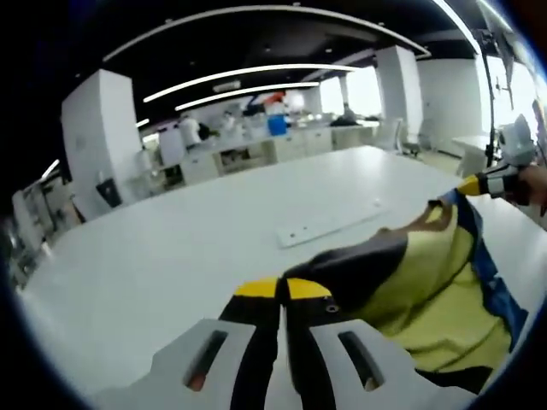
Q: From this vantage point, how far off is point [193, 136]? Answer in feet.
A: 11.7 feet
Q: How far does point [202, 191] lie from the point of view of this shot? Answer in feet.
A: 2.3 feet
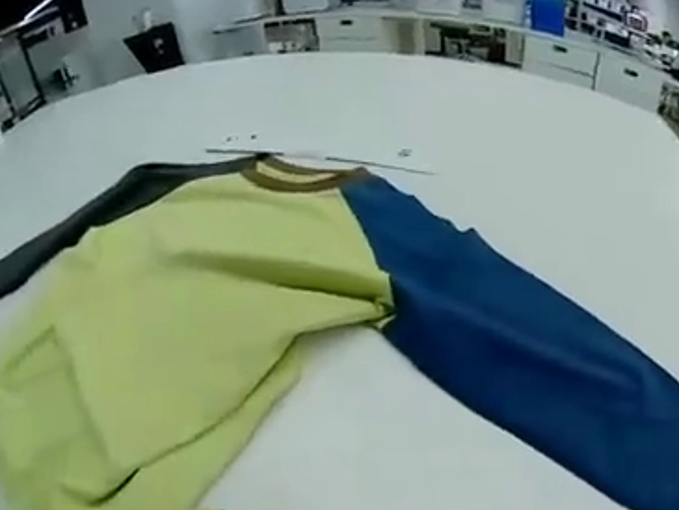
Q: From this vantage point, how far off is point [458, 496]? Answer in feet.
A: 0.5 feet
Q: How far does point [136, 38] lie from the point of view of this shot? Answer in feet.
A: 6.6 feet
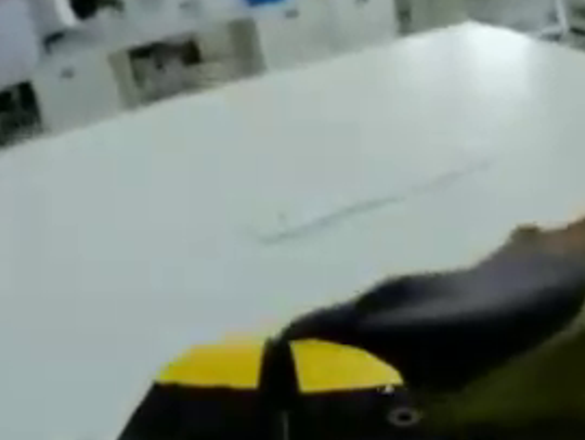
Q: From this vantage point, how far off is point [501, 40]? Answer in feet.
A: 3.0 feet
Q: How far does point [170, 159] lie from the point of view of this shot? Answer in feet.
A: 2.2 feet
